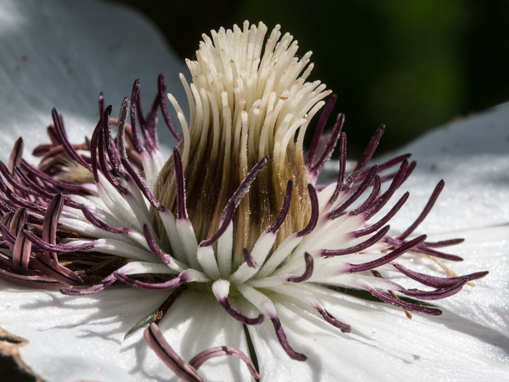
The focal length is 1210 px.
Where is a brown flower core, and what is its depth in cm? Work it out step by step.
Position in the image: (241, 134)
Opposite edges: (233, 260), (263, 24)
Size in the image = √((263 - 233)² + (260 - 24)²) = 238 px
Physical size ≈ 1.6 cm
Depth = focal length × physical size / size in the image = 1210 × 1.6 / 238 = 8.1 cm
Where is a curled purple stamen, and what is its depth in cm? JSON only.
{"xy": [387, 256], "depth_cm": 7.9}
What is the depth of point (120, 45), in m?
0.106
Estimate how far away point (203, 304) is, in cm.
7.8
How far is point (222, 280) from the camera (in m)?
0.078
